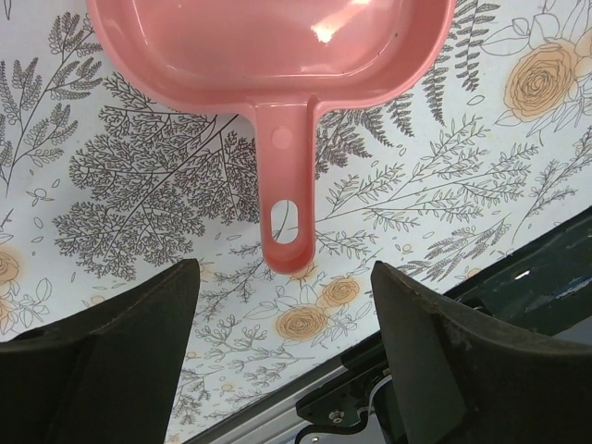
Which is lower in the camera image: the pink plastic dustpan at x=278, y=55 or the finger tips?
the finger tips
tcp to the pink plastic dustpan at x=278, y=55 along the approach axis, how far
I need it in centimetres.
9 cm
